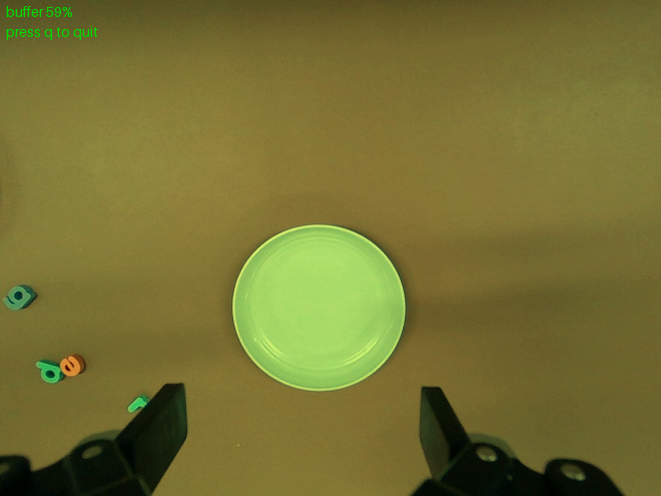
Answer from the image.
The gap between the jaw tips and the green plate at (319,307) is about 31.7 centimetres.
